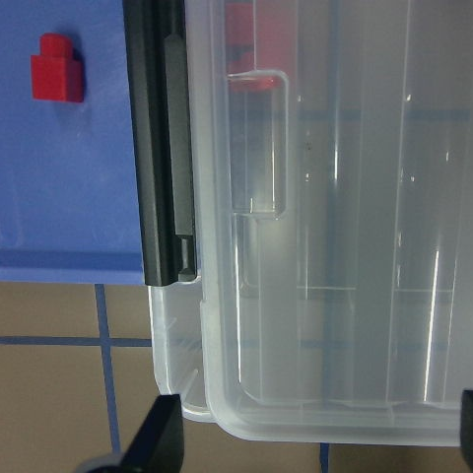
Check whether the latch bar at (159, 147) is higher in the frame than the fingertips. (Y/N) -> Y
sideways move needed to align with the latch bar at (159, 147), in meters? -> 0.086 left
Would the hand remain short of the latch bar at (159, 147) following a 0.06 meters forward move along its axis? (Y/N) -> Y
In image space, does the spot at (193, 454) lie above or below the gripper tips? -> below
